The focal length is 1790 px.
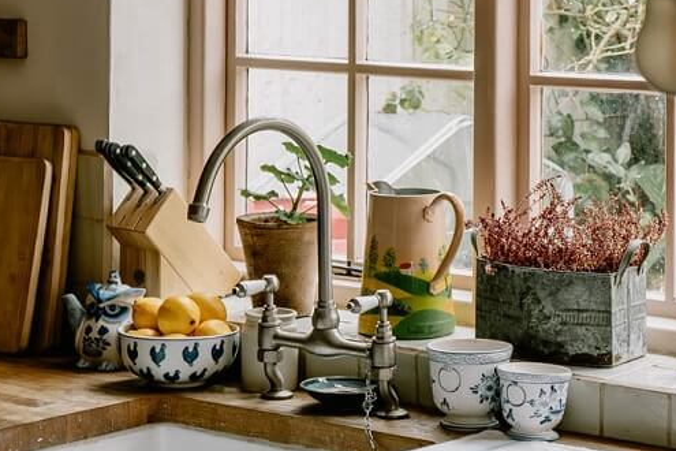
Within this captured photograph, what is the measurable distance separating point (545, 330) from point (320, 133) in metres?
0.73

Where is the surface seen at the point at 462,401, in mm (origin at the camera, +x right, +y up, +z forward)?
(197, -278, 2847)

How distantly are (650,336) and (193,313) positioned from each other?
0.80 m

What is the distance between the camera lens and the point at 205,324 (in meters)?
3.20

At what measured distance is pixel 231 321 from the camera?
332 cm

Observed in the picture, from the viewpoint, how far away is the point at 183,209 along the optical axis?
3380mm

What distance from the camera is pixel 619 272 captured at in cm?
287

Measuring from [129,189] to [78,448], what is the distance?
63 centimetres

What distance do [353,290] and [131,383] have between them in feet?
1.52

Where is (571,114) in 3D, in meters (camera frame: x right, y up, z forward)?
(0.41, 0.20, 3.13)

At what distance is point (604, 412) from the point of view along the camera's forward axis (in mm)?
2836

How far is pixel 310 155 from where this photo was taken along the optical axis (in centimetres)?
315

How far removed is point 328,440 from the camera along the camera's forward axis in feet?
9.63

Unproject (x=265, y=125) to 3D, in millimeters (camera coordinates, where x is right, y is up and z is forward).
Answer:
(-125, 174, 3112)

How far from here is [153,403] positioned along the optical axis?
10.3 ft

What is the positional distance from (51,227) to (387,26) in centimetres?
75

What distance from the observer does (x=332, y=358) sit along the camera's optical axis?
10.4ft

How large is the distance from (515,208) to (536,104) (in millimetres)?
194
